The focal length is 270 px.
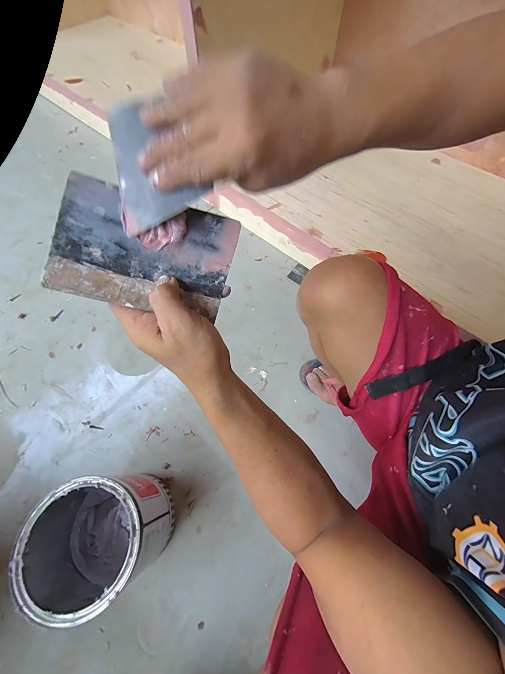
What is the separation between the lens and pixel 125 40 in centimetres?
124.7

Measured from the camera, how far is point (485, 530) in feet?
0.62

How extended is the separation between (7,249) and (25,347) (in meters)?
0.36

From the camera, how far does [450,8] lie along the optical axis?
667mm

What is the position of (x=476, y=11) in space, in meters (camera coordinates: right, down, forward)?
(0.555, -0.807, 0.678)

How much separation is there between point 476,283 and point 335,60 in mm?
846

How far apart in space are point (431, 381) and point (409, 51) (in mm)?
1005

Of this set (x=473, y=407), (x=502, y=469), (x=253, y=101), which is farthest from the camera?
(x=473, y=407)

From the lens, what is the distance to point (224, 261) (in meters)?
0.24

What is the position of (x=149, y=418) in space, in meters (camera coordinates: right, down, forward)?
(-0.238, 0.187, 0.628)

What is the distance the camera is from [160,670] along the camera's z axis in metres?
0.46

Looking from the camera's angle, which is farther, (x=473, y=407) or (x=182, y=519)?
(x=182, y=519)

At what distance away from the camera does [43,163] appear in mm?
1021

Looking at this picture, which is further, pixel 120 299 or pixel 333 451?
pixel 333 451

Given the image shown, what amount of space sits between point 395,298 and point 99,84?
4.711 ft

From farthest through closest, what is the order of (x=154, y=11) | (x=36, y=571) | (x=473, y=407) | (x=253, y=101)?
(x=154, y=11) > (x=36, y=571) > (x=473, y=407) > (x=253, y=101)

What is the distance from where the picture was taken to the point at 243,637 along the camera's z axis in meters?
0.49

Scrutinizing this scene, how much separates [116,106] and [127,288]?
1240mm

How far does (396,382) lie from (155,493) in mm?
435

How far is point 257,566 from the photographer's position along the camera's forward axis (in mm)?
557

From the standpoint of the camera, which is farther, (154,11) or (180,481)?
(154,11)

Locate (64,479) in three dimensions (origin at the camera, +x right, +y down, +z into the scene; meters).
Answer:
(-0.394, 0.298, 0.571)

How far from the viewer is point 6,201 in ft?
3.07
